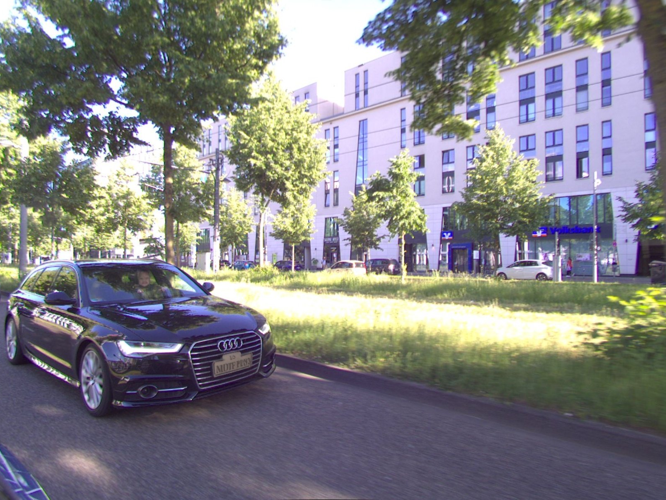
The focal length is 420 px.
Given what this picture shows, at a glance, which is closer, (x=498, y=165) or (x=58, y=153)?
(x=58, y=153)

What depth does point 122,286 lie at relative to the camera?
6300mm

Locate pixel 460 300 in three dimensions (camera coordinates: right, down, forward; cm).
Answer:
(436, 167, 1418)

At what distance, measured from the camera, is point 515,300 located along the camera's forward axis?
1319 centimetres

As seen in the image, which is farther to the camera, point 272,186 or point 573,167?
point 573,167

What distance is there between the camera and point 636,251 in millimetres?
33502

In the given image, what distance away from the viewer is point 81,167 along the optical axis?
17495 mm

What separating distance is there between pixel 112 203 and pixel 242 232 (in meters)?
13.6

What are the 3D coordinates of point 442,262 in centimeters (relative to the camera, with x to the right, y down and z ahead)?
(1181, 129, 4477)

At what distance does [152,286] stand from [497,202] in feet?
82.5

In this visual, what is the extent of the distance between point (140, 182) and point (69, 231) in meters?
27.2

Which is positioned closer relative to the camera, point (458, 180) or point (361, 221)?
point (361, 221)

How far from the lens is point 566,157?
36898 mm

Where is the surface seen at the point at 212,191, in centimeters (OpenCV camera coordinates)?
(-924, -437, 3163)

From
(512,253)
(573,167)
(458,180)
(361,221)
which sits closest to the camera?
(361,221)

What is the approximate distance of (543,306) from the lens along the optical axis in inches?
478

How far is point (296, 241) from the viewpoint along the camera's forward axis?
39.0 metres

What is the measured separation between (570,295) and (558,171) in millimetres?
32314

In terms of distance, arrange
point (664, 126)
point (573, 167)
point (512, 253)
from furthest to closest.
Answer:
point (512, 253) → point (573, 167) → point (664, 126)

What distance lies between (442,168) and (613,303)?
1369 inches

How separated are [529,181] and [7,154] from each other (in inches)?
1204

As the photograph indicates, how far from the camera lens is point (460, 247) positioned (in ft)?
141

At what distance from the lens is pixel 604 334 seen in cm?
752
